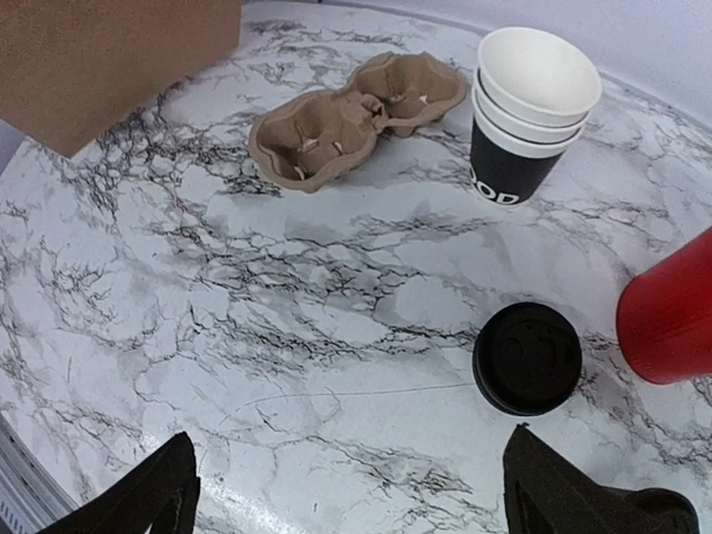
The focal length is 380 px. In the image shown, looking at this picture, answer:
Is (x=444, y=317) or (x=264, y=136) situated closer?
(x=444, y=317)

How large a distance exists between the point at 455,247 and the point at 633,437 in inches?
9.24

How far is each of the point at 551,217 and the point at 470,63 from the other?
216 mm

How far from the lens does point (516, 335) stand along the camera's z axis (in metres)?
0.263

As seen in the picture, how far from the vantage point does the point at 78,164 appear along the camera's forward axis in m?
0.431

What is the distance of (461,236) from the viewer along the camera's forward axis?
1.062 ft

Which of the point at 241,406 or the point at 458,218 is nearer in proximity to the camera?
the point at 241,406

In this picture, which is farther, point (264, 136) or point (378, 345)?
point (264, 136)

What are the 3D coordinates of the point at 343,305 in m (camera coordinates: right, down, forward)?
(-0.003, 0.034, 0.315)

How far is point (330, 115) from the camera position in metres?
0.362

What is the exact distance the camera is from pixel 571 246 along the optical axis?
307 mm

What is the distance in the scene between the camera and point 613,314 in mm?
280

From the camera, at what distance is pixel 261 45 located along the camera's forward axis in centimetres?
45.9

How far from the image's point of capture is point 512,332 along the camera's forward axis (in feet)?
0.868

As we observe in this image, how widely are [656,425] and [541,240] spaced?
203 mm

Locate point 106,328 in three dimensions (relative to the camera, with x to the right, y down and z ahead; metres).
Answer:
(-0.244, 0.066, 0.335)

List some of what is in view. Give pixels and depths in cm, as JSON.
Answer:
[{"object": "red tub", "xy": [673, 313], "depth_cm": 19.8}, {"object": "round black lid", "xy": [528, 358], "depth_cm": 25.3}, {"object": "marble table", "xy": [224, 323], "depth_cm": 32.2}, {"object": "cardboard cup carrier", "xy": [356, 117], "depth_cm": 33.2}]

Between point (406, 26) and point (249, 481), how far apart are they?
541 millimetres
